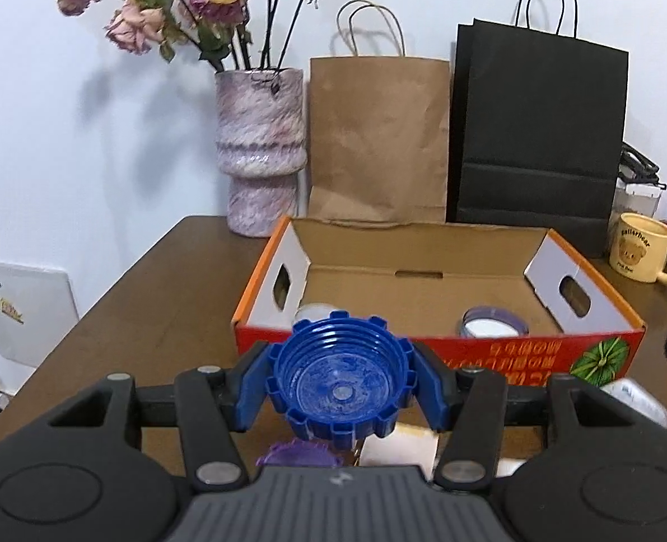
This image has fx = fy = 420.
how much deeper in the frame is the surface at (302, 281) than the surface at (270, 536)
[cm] 41.6
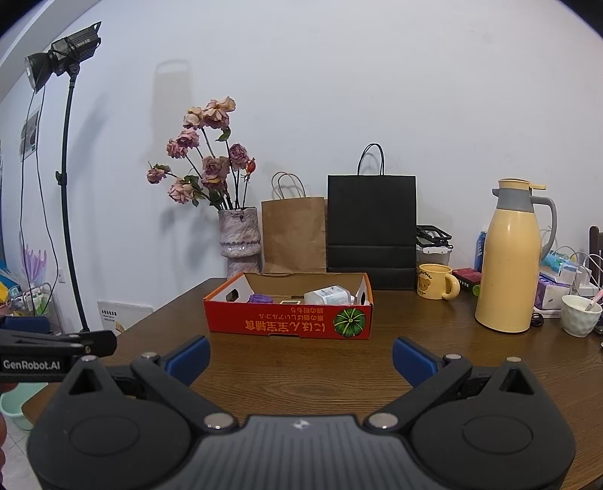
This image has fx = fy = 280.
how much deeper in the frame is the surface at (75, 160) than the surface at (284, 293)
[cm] 26.3
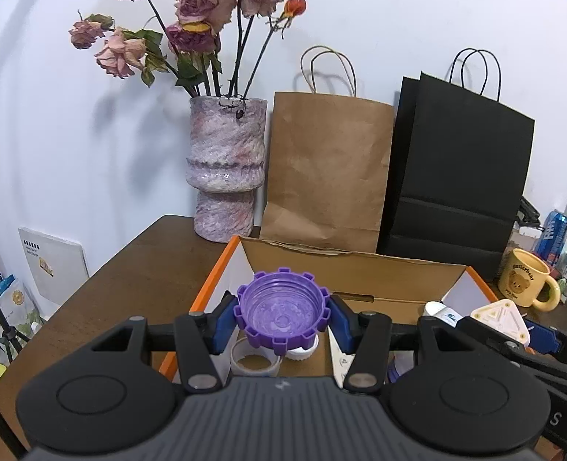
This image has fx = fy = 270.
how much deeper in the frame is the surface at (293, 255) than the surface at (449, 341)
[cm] 26.4
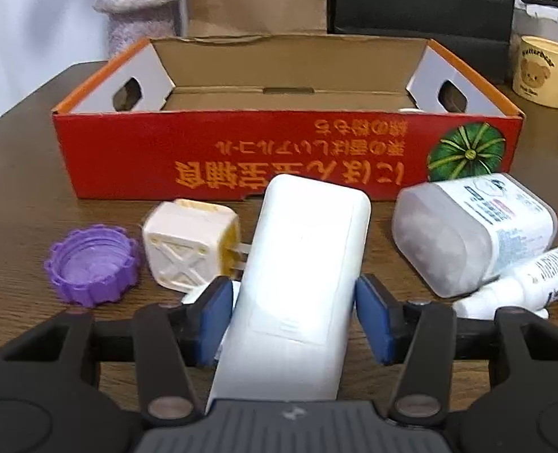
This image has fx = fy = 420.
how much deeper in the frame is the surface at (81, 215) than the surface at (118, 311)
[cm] 7.1
